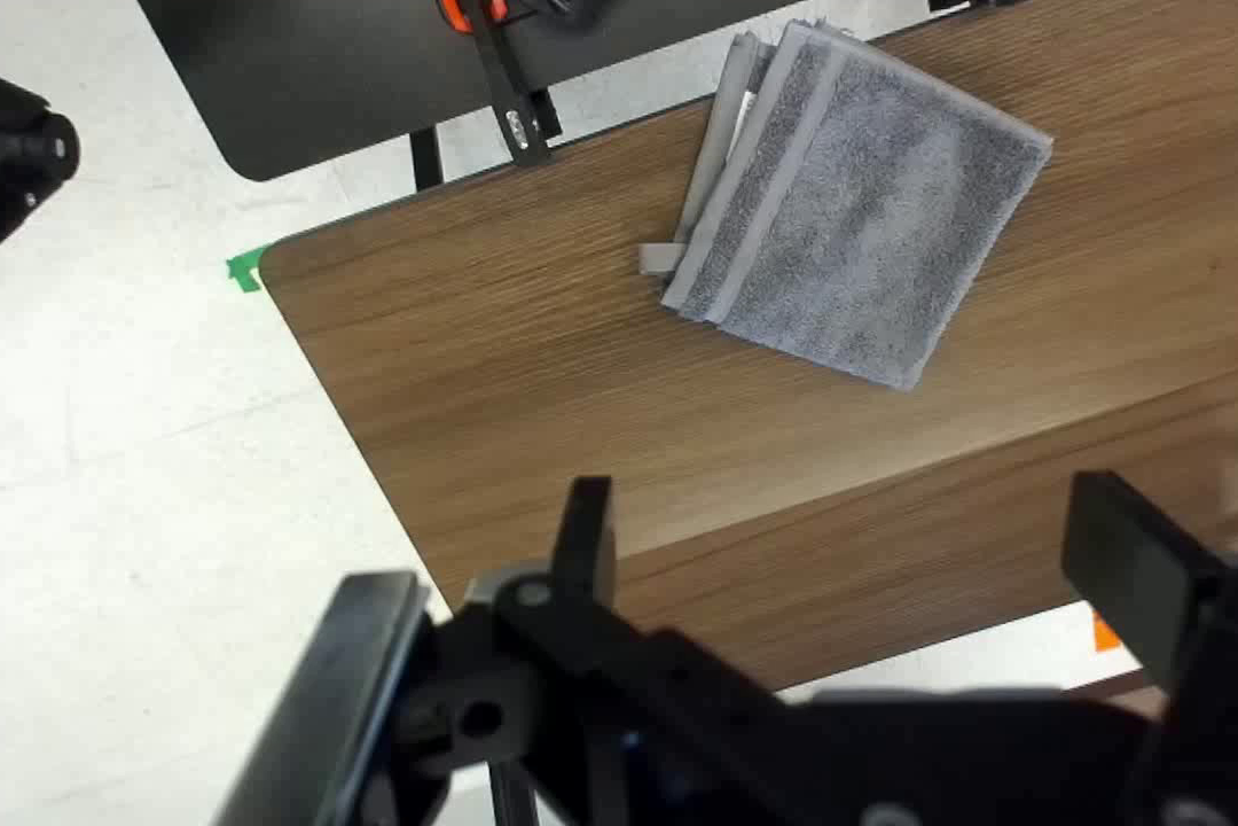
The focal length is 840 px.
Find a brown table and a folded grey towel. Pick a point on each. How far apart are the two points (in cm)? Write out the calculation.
Brown table: pixel (462, 379), depth ≈ 53.3 cm
Folded grey towel: pixel (863, 218), depth ≈ 49.1 cm
Gap across the image ≈ 26.3 cm
Depth gap = 53.3 - 49.1 = 4.2 cm
Total distance = √(gap across the image² + depth gap²) = √(26.3² + 4.2²) = 26.6 cm
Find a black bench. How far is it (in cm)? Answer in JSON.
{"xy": [324, 80], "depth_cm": 45.8}
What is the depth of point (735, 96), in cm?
47.6
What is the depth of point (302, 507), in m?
1.370
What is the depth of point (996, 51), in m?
0.474
